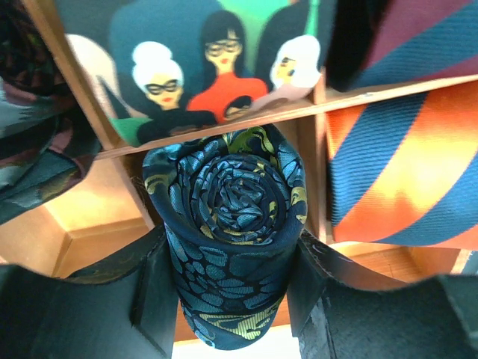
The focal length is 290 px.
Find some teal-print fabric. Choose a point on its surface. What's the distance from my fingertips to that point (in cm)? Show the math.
Where the fingertips would meet: pixel (236, 220), depth ≈ 14.9 cm
Teal-print fabric: pixel (228, 194), depth ≈ 11.6 cm
Ahead = object depth - fingertip depth = 11.6 - 14.9 = -3.3 cm
Right of the fingertips ≈ -0.3 cm
Down from the fingertips ≈ -1.4 cm
Straight-line distance = √(ahead² + right² + down²) = √((-3.3)² + (-0.3)² + (-1.4)²) = 3.6 cm
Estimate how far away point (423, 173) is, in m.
0.107
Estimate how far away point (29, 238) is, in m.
0.170
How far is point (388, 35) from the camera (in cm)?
7.9
